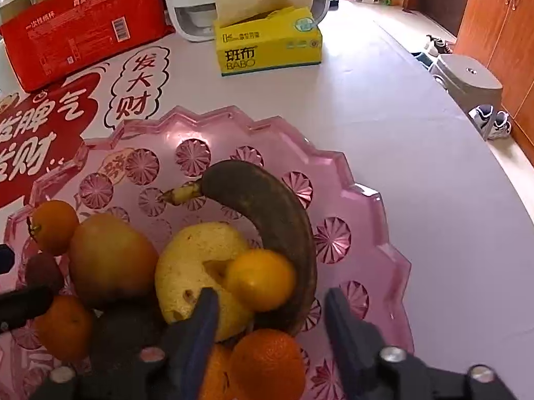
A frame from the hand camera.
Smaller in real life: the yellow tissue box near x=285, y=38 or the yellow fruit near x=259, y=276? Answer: The yellow fruit.
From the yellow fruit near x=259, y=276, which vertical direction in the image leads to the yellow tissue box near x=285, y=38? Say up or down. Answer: Up.
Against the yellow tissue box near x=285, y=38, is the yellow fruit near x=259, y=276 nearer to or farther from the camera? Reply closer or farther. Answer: Closer.
